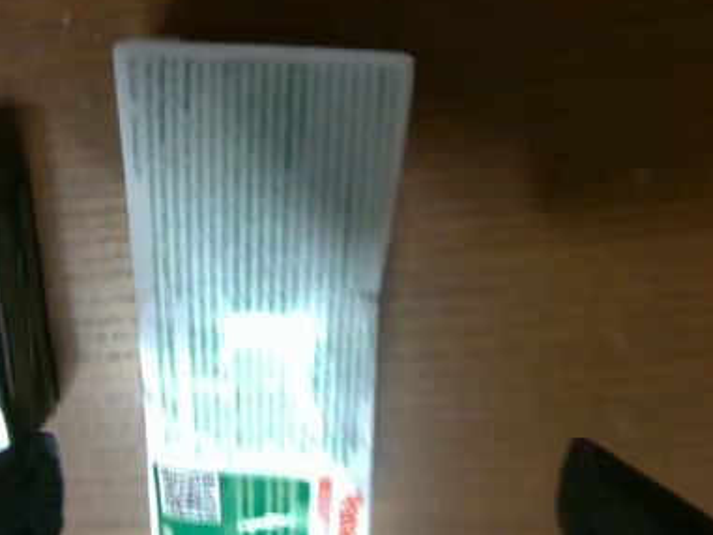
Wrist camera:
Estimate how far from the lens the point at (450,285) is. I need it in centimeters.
About 14.6 cm.
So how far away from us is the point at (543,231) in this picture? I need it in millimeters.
Approximately 143 mm.
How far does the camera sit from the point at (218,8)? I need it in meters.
Somewhere near 0.121 m.
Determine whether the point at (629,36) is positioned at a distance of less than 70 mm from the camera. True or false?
False.
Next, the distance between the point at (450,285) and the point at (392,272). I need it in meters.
Approximately 0.014 m.
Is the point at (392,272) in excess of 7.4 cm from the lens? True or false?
True.
